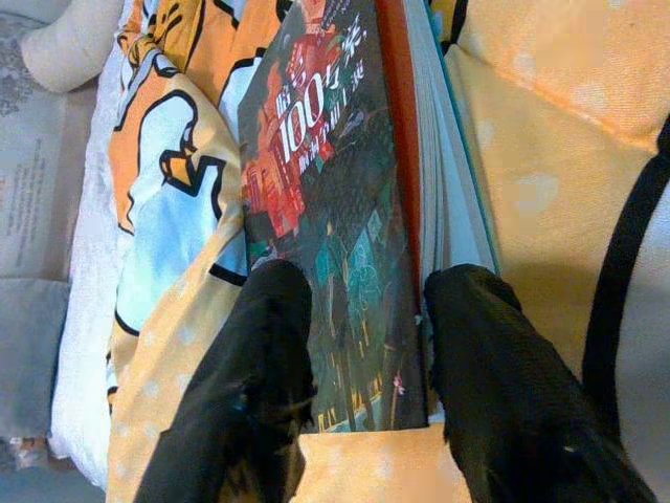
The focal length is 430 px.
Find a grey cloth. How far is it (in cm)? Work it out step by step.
Position in the image: (34, 304)
Opposite edges: (34, 280), (34, 436)
Apparent size = 436 − 280 = 156 px
Real size ≈ 39.5 cm
Depth = focal length × real size / apparent size = 430 × 39.5 / 156 = 108.9 cm
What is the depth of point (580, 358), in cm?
9.8
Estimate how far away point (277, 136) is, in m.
0.222
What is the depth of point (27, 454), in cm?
110.0
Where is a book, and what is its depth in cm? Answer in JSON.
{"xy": [315, 117], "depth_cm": 18.4}
